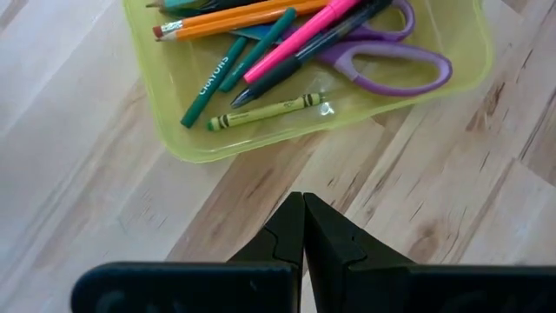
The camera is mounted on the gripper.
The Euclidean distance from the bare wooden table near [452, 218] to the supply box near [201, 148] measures 0.194 meters.
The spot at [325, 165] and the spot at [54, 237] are 0.190 meters apart.
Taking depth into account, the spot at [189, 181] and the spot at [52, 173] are 0.090 meters apart.
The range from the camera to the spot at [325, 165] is 0.204 meters.
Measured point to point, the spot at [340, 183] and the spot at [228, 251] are 0.093 meters apart.
